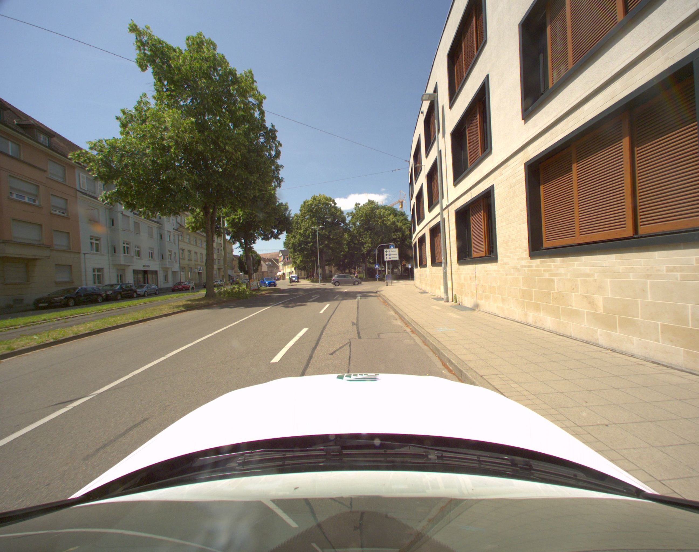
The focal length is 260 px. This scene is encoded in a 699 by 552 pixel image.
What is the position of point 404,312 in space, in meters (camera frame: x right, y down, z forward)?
(1.68, 1.28, 8.85)

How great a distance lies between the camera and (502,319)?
669 cm

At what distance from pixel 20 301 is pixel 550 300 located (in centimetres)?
3332

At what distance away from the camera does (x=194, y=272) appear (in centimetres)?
5688

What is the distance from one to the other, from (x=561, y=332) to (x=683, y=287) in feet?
6.97

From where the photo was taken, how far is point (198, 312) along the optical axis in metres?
11.0

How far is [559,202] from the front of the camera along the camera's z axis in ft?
17.0

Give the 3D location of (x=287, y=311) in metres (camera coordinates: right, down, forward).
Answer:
(-2.75, 1.51, 10.80)

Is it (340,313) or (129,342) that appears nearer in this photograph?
(129,342)

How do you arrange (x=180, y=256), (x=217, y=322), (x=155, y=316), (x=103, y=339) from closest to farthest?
(x=103, y=339) < (x=217, y=322) < (x=155, y=316) < (x=180, y=256)

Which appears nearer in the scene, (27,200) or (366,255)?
(27,200)

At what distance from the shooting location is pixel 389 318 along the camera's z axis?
28.1 ft

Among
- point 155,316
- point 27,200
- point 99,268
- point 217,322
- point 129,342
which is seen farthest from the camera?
point 99,268

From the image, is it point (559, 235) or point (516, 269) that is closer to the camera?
point (559, 235)

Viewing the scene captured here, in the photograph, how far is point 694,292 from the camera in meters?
2.99

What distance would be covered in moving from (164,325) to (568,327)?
10.4 m

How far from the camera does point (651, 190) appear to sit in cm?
359

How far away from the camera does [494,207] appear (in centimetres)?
719

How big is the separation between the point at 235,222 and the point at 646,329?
2485 centimetres

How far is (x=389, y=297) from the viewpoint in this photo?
46.5 feet

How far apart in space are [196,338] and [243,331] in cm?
104

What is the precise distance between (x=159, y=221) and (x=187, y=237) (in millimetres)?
13129

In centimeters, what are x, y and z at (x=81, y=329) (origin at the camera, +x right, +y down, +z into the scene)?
(-774, 153, 742)
